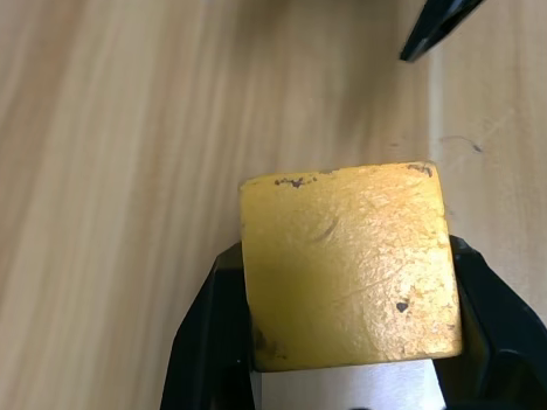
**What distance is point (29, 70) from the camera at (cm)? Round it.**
It's 29 cm away.

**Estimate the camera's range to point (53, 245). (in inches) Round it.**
About 10 in.

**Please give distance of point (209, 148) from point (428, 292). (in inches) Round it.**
Estimated: 7 in.

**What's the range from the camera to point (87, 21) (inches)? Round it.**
12 in.

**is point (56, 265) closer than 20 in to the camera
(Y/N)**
Y

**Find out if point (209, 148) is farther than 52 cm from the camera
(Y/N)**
N

